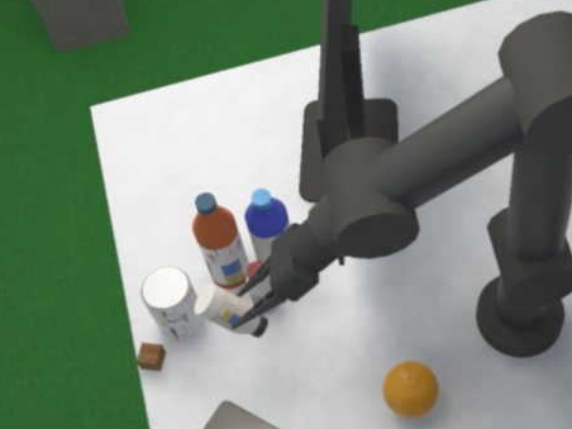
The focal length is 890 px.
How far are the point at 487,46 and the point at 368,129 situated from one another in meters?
0.30

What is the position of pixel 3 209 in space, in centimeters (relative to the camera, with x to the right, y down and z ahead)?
(-79.0, -1.5, 256.7)

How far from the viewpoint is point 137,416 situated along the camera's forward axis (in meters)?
2.18

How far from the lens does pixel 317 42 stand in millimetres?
2768

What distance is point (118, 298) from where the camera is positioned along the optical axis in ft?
7.76

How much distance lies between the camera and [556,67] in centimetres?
83.1

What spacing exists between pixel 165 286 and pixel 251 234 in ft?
0.50

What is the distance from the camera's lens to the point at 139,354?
1355 millimetres

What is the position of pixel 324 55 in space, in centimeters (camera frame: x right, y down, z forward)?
(4.7, -19.5, 108.2)

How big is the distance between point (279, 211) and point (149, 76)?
1543 mm

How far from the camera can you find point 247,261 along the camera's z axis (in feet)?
4.64

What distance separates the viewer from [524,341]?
4.203 ft

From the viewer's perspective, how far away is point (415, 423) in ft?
4.18
